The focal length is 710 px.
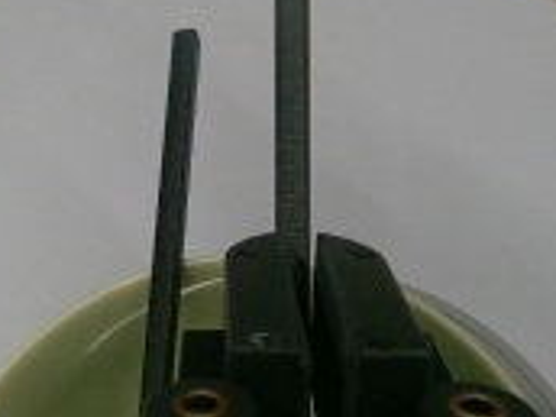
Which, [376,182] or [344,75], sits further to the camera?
[344,75]

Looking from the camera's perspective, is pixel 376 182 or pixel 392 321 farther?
pixel 376 182

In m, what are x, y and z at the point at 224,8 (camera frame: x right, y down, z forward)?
(-0.022, -0.081, 0.288)

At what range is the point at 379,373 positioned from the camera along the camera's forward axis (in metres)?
0.072

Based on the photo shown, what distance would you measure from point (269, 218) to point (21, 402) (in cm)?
11.2

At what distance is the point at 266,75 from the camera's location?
0.268m

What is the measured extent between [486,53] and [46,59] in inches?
6.70

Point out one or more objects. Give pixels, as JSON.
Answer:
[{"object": "black chopstick", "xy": [289, 46]}]

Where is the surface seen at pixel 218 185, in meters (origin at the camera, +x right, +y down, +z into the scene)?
(-0.021, -0.008, 0.244)

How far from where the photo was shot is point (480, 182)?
0.237m

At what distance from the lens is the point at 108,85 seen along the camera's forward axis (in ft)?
0.891

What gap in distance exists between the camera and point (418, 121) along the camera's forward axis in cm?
25.2

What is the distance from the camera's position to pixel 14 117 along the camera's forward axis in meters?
0.267

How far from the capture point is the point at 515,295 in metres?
0.216

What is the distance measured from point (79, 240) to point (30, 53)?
3.71 inches

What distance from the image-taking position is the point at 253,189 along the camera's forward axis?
243 mm

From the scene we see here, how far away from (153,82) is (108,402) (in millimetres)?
146
